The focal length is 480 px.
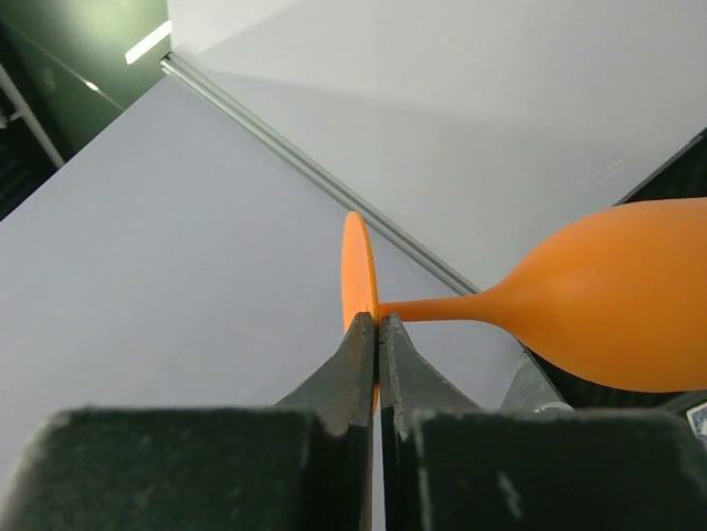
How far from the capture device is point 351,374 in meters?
0.094

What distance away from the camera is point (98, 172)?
0.901 metres

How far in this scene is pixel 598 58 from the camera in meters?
0.484

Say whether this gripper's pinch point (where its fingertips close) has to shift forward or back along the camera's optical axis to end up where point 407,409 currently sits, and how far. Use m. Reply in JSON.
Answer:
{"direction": "back", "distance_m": 0.074}

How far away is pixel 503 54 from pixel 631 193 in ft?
0.711

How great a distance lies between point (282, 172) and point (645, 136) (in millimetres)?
674

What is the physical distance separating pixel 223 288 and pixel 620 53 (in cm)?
72.6

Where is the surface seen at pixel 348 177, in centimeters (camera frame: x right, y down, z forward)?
(-0.8, -17.7, 96.8)

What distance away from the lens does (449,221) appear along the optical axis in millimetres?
883

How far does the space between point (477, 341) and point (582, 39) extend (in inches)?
26.61

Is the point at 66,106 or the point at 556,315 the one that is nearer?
the point at 556,315

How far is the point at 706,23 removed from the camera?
1.316 ft

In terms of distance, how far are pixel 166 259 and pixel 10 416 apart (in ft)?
1.111

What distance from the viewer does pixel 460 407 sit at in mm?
75

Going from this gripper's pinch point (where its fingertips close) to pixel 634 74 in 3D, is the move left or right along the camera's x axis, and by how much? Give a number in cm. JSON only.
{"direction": "right", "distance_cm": 28.4}

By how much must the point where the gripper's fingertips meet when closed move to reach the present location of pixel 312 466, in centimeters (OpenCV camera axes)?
(-1.1, -0.2, -11.3)

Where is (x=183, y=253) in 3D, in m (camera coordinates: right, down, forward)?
(-0.313, -0.021, 0.906)

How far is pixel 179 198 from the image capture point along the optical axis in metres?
0.928

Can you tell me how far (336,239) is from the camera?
0.990 metres

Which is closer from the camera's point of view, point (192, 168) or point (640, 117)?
point (640, 117)

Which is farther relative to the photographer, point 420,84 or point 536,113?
point 420,84

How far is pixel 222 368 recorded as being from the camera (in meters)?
0.878

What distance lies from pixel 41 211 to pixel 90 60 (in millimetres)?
1421

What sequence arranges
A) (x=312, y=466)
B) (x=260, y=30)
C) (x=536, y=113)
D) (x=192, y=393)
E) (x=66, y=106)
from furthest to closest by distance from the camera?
(x=66, y=106), (x=192, y=393), (x=260, y=30), (x=536, y=113), (x=312, y=466)

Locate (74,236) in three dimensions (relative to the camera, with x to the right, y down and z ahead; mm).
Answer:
(-488, -51, 866)

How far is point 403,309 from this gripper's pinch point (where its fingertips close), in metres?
0.012

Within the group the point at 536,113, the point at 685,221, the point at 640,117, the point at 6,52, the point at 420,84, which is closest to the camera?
the point at 685,221
